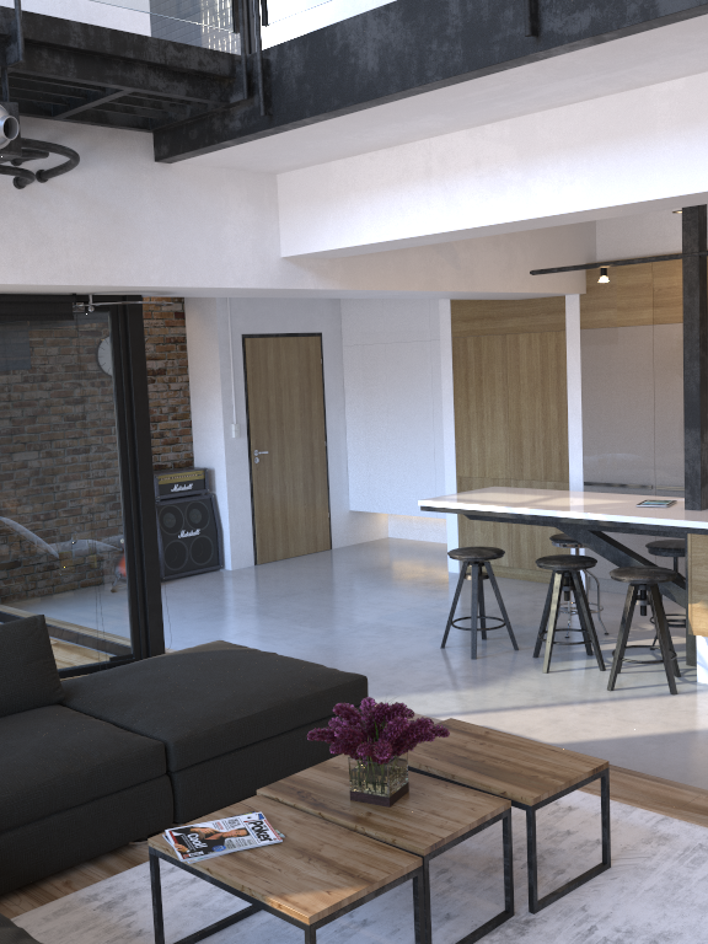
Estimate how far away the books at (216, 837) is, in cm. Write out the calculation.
Opposite edges: (171, 846), (270, 824)
Actual span ~ 27.8 cm
Span in pixels = sqrt((270 - 171)**2 + (846 - 824)**2) = 101 px
Focal length ~ 1090 px
Distance from the camera = focal length * actual span / span in pixels = 1090 * 27.8 / 101 = 300.0 cm
